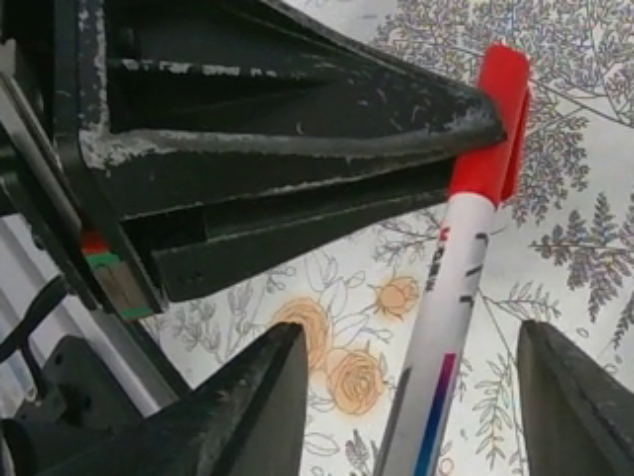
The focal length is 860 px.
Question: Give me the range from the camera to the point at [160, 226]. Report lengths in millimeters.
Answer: It's about 188 millimeters away.

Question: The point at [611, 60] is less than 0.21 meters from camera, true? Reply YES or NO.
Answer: NO.

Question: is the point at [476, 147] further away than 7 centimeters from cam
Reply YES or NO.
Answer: YES.

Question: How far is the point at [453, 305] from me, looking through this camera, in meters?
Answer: It's 0.160 meters away.

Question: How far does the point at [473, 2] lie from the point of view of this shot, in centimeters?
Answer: 37.4 centimeters, roughly.

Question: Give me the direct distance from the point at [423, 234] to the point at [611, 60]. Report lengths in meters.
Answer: Somewhere around 0.102 meters.

